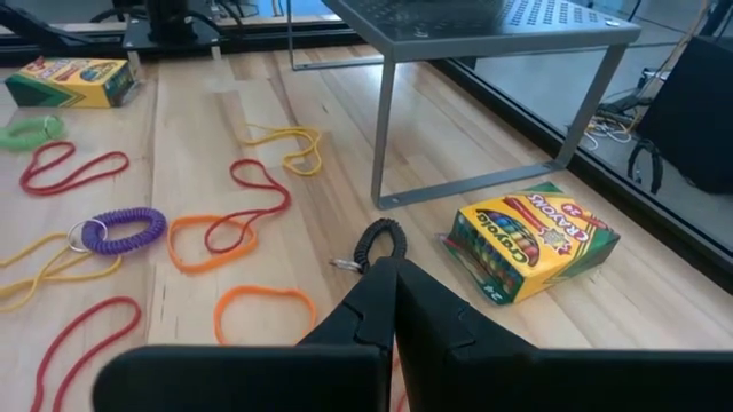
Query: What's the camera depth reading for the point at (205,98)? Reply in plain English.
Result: From the lens, the point at (205,98) is about 442 millimetres away.
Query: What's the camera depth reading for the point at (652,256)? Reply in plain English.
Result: From the lens, the point at (652,256) is about 292 millimetres away.
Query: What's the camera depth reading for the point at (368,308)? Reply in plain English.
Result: From the lens, the point at (368,308) is about 72 millimetres away.
